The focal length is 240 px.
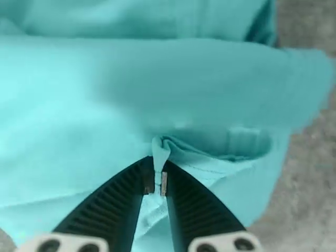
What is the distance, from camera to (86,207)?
0.090 m

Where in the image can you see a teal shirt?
(132, 94)

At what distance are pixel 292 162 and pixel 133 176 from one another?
0.109 metres

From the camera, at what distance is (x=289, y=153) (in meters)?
0.154

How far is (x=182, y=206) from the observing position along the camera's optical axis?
0.095 meters

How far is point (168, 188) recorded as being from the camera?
0.112 m

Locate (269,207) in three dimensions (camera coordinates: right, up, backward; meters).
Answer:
(0.075, -0.064, -0.186)

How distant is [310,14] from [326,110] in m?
0.057

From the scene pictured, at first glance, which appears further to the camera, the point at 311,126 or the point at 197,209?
the point at 311,126

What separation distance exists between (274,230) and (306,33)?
164mm

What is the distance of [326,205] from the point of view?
184 millimetres

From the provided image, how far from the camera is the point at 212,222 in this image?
86 mm

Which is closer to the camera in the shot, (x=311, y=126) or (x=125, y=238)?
(x=125, y=238)

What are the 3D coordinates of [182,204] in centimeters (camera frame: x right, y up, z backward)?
(0.4, -3.2, -9.7)

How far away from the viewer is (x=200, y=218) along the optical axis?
0.088 meters

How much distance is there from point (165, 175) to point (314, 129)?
0.314ft

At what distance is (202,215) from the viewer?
90 millimetres

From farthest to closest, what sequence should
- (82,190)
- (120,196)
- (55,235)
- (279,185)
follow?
(279,185)
(82,190)
(120,196)
(55,235)
